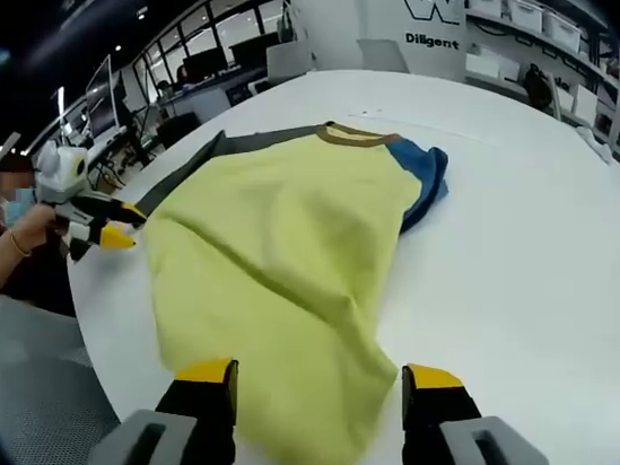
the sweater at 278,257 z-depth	18.6 cm.
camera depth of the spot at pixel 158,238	26.4 cm.
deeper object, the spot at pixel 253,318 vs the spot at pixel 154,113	The spot at pixel 154,113.
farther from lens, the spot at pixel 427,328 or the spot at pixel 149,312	The spot at pixel 149,312.
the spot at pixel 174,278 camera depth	21.2 cm.
